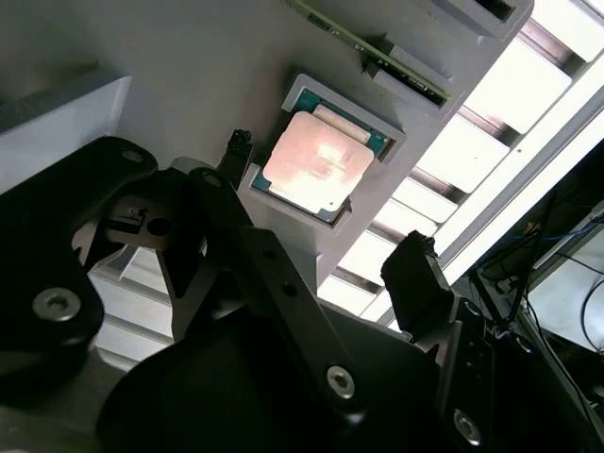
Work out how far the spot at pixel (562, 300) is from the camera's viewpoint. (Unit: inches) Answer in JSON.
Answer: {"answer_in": 46.8}
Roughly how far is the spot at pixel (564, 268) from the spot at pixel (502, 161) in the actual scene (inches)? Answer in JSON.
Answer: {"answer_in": 45.6}
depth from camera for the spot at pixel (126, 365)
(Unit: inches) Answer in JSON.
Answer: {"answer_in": 11.5}
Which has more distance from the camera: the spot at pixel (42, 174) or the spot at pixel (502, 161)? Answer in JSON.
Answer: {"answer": "spot at pixel (502, 161)"}
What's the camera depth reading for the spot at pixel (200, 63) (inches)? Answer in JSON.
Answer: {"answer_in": 6.7}
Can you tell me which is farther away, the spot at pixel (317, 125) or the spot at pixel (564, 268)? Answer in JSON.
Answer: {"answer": "spot at pixel (564, 268)"}
